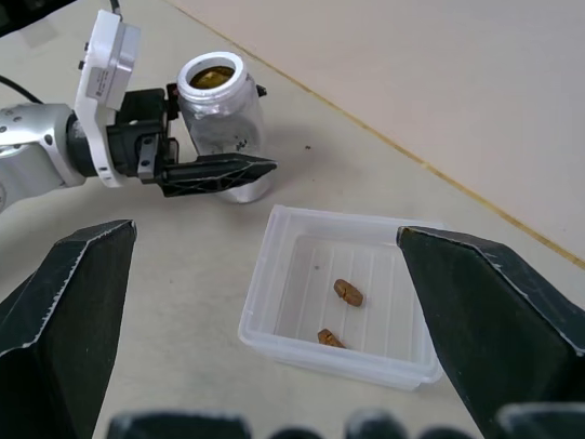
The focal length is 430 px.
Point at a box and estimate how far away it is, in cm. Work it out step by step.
Position in the image: (311, 248)
Edges: (338, 374), (355, 215)
Size in the image = √((355 − 338)² + (374 − 215)²) = 160 px
Real size ≈ 10.1 cm
Distance from the camera = focal length × real size / size in the image = 430 × 10.1 / 160 = 27.1 cm
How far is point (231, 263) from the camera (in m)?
0.307
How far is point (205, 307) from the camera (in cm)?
28.9
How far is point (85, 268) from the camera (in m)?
0.072
